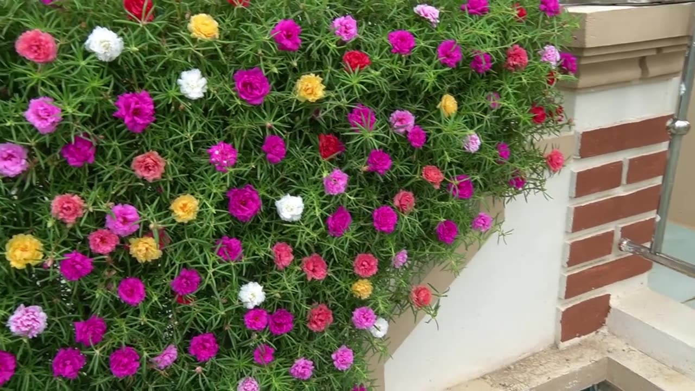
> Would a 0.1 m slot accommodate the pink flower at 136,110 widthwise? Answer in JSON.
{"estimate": true}
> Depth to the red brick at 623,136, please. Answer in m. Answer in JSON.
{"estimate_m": 1.8}
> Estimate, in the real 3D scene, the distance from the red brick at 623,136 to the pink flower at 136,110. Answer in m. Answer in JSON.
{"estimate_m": 1.0}
